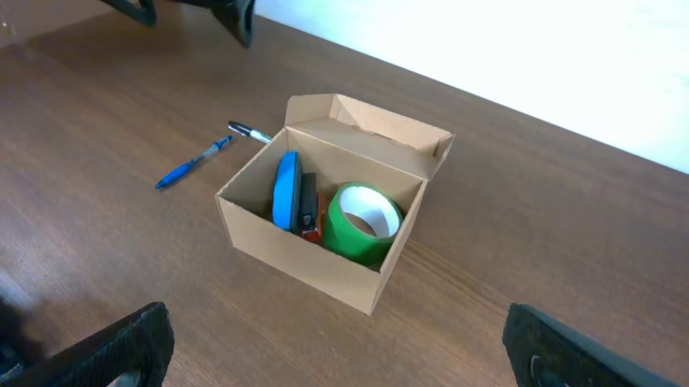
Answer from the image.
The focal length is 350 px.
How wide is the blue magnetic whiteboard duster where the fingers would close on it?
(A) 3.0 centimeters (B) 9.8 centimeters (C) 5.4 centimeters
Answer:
A
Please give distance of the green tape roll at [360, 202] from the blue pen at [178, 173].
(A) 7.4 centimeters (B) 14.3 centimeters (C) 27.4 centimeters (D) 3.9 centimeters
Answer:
C
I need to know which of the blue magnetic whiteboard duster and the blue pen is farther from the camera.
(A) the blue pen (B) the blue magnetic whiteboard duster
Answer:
A
